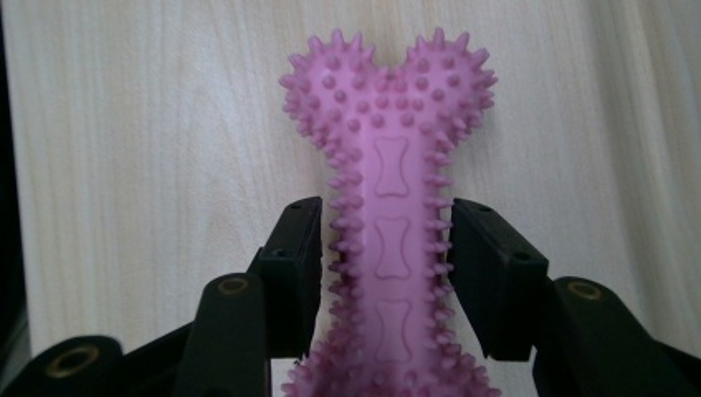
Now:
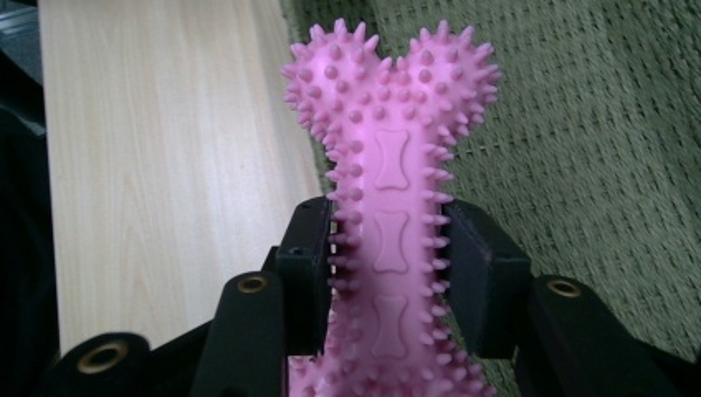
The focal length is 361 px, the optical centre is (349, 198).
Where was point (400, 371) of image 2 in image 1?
moved
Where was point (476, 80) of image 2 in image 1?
moved
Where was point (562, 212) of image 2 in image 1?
out of view
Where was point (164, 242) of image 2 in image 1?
[288, 137]
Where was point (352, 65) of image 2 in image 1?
moved
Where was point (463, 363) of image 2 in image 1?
on the gripper
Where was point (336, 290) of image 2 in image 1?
on the gripper
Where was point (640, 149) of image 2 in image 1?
out of view
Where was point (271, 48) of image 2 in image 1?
out of view
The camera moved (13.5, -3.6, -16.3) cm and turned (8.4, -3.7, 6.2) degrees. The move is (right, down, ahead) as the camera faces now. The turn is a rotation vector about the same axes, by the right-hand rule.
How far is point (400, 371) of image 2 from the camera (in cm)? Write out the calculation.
Match in image 1: it moved, so can't triangulate
Depth by eye ≈ 7.2 cm
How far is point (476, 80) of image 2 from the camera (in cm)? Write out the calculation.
Match in image 1: it moved, so can't triangulate
Depth by eye ≈ 7.6 cm
